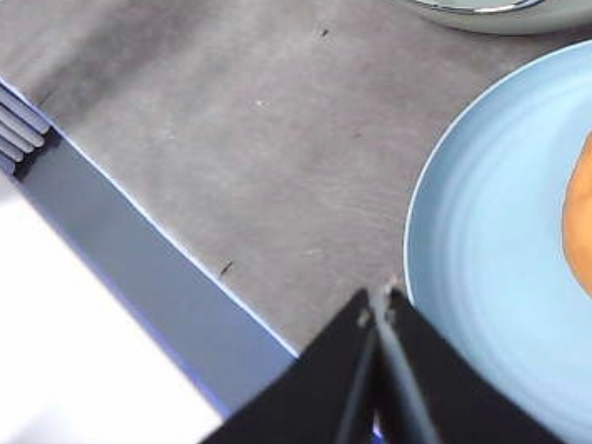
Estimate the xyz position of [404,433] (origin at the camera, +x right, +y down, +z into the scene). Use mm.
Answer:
(14, 27, 99)

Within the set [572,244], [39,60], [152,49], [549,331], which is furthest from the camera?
[39,60]

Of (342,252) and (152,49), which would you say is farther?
(152,49)

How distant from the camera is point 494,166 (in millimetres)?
358

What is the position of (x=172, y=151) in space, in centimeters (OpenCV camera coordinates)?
(-7.5, -4.4, 47.0)

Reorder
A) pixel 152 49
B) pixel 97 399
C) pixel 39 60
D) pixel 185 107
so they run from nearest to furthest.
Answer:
pixel 97 399
pixel 185 107
pixel 152 49
pixel 39 60

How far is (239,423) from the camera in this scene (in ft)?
0.29

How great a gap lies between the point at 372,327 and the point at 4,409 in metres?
0.37

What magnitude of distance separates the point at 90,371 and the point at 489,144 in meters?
0.24

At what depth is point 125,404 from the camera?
0.41 meters

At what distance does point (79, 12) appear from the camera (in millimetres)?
578

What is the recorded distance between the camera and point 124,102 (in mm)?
509

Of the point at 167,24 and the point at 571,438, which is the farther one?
the point at 167,24

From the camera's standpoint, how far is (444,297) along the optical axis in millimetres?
339

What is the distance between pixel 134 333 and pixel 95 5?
0.896 feet

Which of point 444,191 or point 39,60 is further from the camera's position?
point 39,60

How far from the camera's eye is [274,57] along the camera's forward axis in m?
0.47

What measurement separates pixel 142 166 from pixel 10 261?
0.320ft

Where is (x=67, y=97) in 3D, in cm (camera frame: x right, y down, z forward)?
(-15.7, -8.7, 53.7)

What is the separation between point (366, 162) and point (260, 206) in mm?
64

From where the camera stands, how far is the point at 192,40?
20.02 inches

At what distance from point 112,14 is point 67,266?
201mm

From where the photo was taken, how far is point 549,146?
352 millimetres
